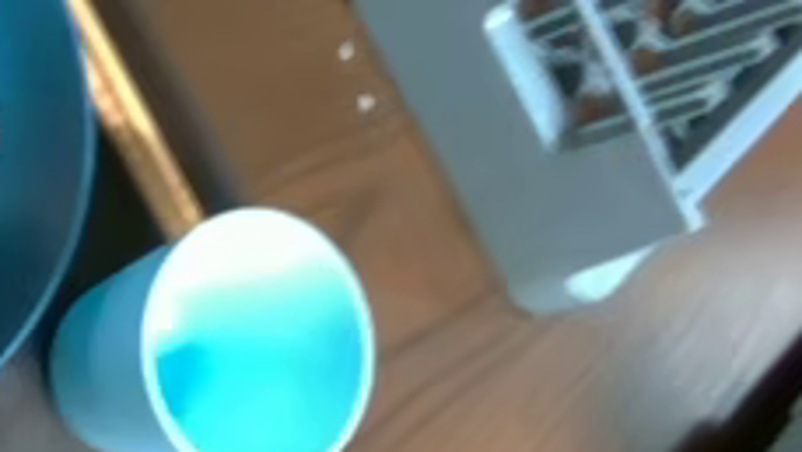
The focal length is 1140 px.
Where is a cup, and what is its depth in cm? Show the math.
Pixel: (218, 345)
Edges: (95, 444), (358, 289)
Size in pixels = sqrt((358 - 95)^2 + (444 - 289)^2) = 305 px
True size: about 9.2 cm
Distance = focal length * true size / size in pixels = 1140 * 9.2 / 305 = 34.4 cm
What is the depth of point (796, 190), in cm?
66.1
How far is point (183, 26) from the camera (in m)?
0.436
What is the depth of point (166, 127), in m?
0.411
